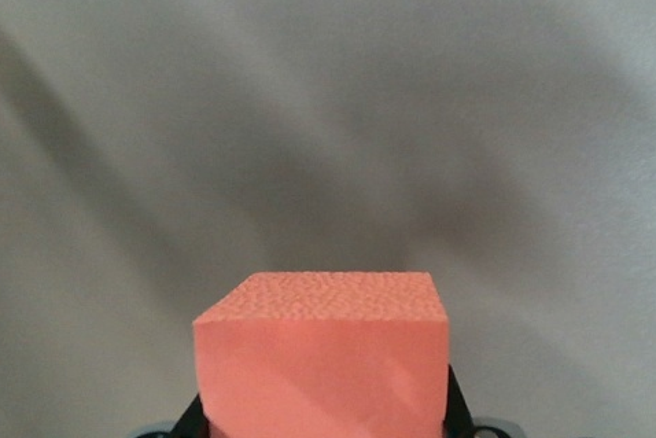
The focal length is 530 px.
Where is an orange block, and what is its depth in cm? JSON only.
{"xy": [321, 371], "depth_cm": 11.9}
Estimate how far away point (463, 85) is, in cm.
21.8
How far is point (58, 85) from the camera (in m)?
0.294
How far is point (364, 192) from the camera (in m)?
0.240
